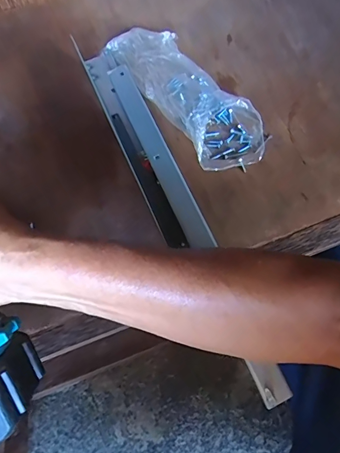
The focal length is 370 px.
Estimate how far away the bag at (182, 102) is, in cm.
47.6
